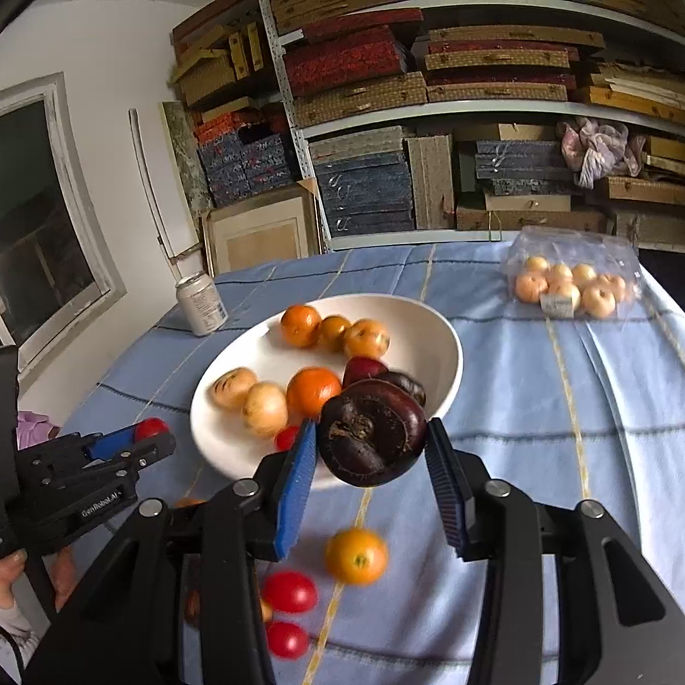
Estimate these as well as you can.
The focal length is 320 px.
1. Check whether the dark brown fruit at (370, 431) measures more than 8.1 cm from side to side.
no
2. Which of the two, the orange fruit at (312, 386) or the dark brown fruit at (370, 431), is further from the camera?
the orange fruit
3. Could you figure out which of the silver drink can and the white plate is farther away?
the silver drink can
